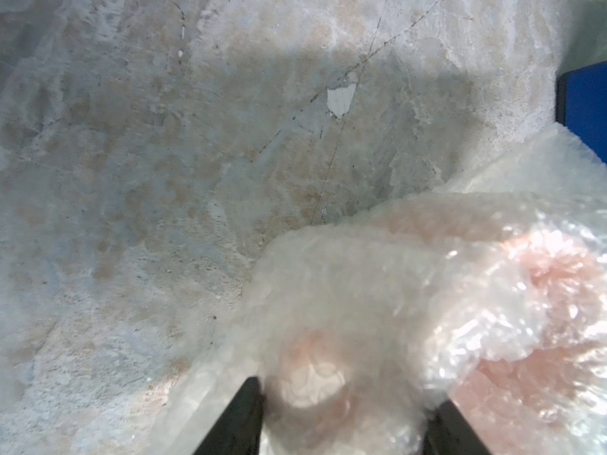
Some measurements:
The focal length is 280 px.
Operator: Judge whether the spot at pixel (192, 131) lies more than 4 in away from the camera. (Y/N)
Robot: Y.
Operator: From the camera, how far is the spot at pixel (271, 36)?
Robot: 14.4 cm or so.
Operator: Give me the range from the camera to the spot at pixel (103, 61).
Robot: 13.0 cm, roughly.
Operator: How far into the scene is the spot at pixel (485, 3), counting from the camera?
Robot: About 17.2 cm.
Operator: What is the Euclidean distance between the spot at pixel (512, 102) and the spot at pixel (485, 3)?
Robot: Estimated: 6.4 cm.
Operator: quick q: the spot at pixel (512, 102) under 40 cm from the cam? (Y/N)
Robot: Y.
